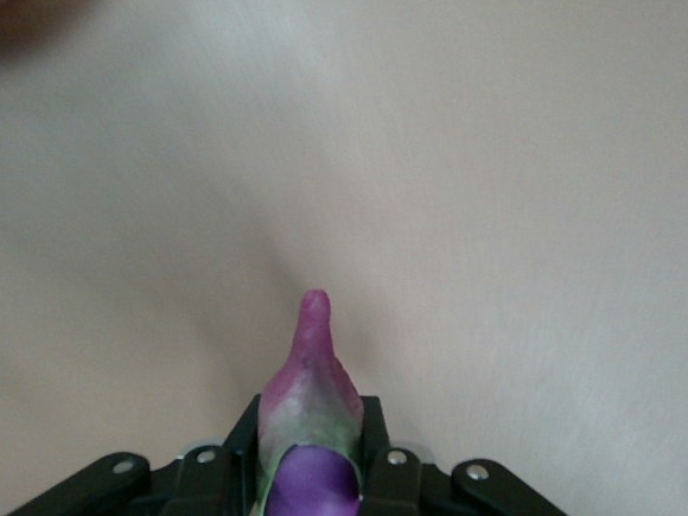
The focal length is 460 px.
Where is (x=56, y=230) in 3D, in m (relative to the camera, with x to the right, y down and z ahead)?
(-0.130, -0.012, 0.207)

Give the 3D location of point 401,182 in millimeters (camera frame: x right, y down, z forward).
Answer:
(24, -32, 195)

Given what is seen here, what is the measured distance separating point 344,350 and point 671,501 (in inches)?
6.11

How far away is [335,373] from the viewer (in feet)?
0.46

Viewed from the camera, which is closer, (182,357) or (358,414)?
(358,414)

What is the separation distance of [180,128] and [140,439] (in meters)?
0.14

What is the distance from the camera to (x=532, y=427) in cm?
19.7

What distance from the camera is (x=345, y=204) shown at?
19.7 centimetres

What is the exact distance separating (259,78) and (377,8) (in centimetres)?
5.7

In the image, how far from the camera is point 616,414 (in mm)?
194

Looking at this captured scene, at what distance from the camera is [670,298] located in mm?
189

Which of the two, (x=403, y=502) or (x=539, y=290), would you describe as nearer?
(x=403, y=502)

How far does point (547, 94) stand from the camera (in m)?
0.19

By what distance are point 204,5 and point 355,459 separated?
188 mm

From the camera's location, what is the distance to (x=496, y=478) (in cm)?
10.7

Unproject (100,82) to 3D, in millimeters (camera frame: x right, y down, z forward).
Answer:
(-106, -77, 200)

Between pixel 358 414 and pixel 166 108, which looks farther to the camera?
pixel 166 108

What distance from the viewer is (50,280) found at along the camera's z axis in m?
0.21

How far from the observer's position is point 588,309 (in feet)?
0.63

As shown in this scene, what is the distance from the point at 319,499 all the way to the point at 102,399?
5.56 inches

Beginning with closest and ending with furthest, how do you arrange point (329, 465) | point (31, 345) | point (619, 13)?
1. point (329, 465)
2. point (619, 13)
3. point (31, 345)

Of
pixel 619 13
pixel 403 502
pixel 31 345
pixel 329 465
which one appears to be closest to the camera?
pixel 403 502

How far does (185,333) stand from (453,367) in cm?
12.0
